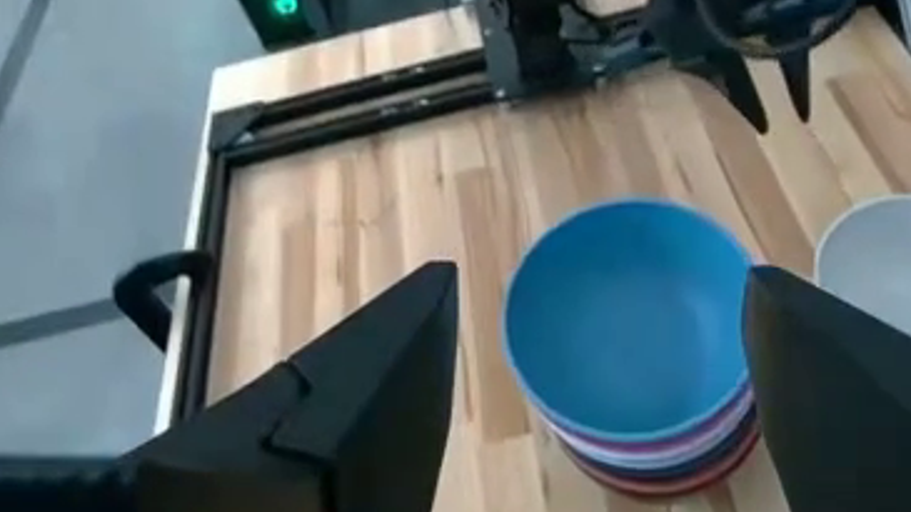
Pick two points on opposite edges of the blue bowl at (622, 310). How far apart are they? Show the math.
Physical size ≈ 14.7 cm
Edge pixels: (624, 443), (629, 201)
Apparent size = √((629 − 624)² + (443 − 201)²) = 242 px
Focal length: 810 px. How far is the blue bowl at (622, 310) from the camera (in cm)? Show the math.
Depth = focal length × physical size / apparent size = 810 × 14.7 / 242 = 49.2 cm
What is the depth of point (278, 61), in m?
1.013
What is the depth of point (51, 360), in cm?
188.2
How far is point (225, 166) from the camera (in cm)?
89.3
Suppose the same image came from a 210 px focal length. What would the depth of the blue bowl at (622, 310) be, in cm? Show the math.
Depth = focal length × physical size / apparent size = 210 × 14.7 / 242 = 12.8 cm
